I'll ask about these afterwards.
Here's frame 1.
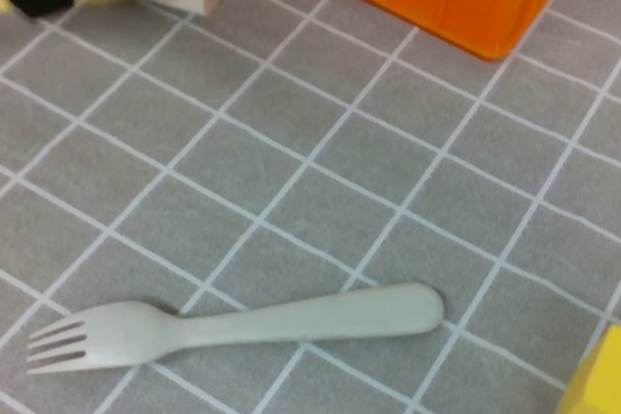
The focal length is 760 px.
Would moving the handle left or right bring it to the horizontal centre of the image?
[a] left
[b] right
[a]
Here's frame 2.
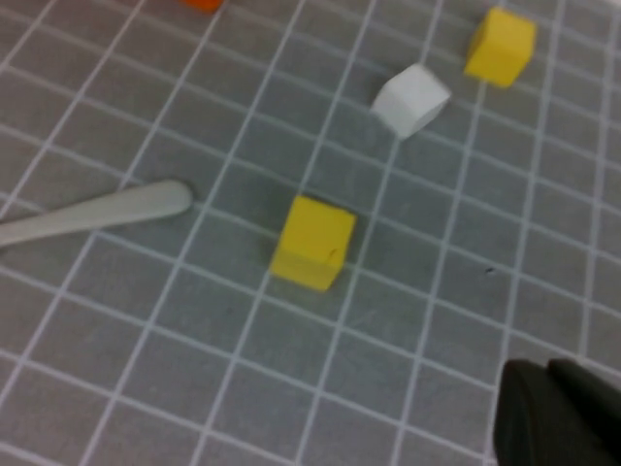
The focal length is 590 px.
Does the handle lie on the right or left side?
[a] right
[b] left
[b]
